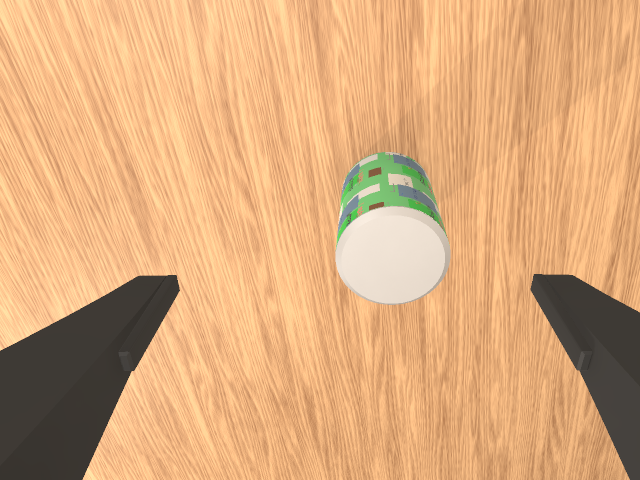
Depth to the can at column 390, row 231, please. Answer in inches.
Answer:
11.5 in
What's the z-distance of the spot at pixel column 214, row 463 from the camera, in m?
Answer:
0.589 m
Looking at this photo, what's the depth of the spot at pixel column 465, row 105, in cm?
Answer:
35.8 cm
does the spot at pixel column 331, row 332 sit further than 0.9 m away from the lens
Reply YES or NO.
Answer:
NO
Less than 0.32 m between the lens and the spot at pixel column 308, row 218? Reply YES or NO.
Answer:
NO
